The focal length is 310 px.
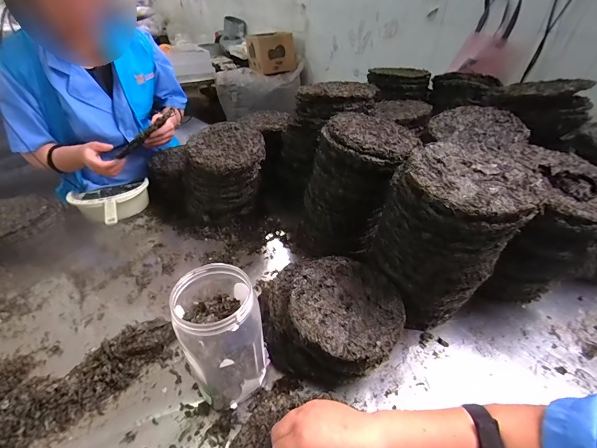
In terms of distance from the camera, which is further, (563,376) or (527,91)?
(527,91)

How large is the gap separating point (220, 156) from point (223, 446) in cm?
59.5

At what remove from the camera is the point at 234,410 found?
485mm

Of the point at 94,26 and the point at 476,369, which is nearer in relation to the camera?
the point at 476,369

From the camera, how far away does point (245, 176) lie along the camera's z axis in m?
0.789

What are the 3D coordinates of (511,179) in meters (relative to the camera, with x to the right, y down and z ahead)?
(0.334, -0.069, 0.480)

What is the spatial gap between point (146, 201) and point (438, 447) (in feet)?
2.980

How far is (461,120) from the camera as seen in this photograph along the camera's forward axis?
72.3 cm

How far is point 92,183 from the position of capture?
40.00 inches

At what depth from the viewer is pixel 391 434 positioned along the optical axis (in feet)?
1.072

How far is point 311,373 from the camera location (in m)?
0.515

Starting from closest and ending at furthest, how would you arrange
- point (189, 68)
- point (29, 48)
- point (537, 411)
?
point (537, 411)
point (29, 48)
point (189, 68)

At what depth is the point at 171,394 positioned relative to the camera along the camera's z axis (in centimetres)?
51.9

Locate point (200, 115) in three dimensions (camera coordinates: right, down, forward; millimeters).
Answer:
(-860, -955, 2701)

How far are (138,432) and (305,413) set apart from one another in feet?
0.996

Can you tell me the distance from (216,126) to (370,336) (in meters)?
0.655

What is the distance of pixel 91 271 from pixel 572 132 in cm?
117.7

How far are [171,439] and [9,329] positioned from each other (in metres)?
0.423

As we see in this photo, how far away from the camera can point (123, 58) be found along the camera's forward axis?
88.9 centimetres

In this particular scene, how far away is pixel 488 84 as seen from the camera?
33.01 inches

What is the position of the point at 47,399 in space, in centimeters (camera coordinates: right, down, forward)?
(-40.5, 28.3, 49.6)

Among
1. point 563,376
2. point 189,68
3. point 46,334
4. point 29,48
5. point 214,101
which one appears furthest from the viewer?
point 214,101
